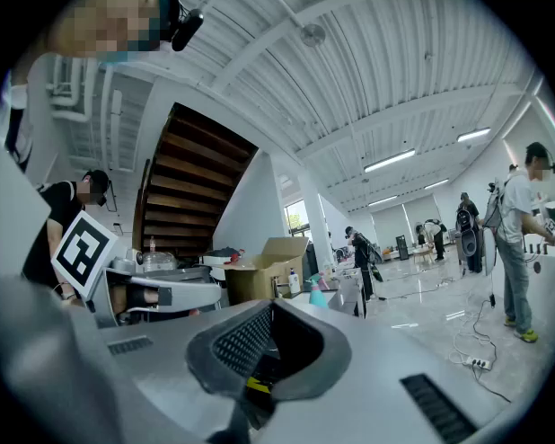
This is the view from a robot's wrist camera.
how far away is the spot at pixel (181, 169) from the camera in this shot
No need to be exact.
Answer: Around 5 ft.
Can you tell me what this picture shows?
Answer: It's a wide fisheye view of a bright white indoor workspace, with a dark gripper in the foreground, several people standing around, and a cluttered table with an open box on it.
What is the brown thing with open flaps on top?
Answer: A cardboard box.
